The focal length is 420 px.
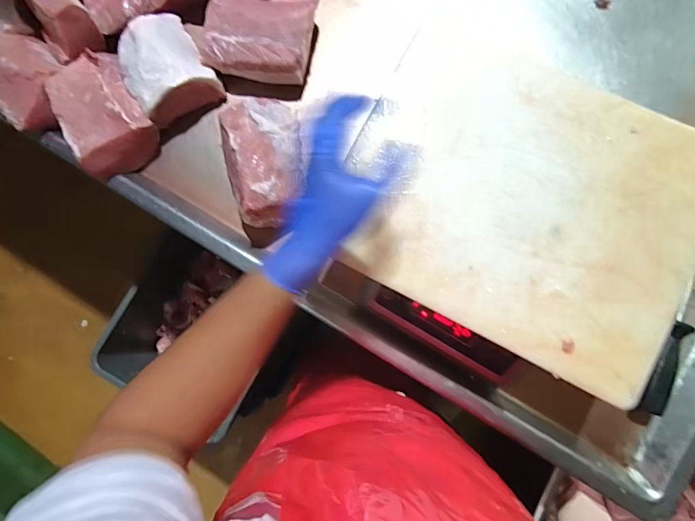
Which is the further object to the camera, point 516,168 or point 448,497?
point 516,168

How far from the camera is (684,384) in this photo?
52.6 centimetres

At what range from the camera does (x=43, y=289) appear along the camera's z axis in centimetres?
145.5

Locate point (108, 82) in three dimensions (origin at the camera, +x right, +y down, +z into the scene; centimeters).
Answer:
(-34.4, -25.8, 58.8)

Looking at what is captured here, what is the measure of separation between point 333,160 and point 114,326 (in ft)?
2.561

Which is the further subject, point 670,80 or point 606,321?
point 670,80

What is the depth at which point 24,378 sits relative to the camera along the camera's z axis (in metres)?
1.448

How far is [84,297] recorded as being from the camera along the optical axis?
5.035ft

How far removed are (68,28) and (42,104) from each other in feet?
0.385

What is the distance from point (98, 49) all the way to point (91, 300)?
3.896ft

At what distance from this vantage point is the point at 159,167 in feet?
2.092

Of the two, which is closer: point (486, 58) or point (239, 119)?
point (239, 119)

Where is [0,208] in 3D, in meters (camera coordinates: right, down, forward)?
(-1.255, -0.194, 1.489)

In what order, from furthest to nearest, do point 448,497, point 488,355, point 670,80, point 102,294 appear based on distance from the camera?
point 102,294, point 670,80, point 488,355, point 448,497

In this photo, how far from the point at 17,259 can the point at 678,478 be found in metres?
1.819

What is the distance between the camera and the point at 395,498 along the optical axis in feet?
0.782

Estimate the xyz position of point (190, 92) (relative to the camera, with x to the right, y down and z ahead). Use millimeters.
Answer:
(-228, -246, 596)

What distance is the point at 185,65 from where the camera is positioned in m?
0.584

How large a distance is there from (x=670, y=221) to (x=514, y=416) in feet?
0.933

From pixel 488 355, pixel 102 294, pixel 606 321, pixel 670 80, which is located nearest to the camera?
pixel 606 321

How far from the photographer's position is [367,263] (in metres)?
0.451

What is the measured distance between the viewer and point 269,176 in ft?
1.778

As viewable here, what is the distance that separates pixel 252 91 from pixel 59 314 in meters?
1.320
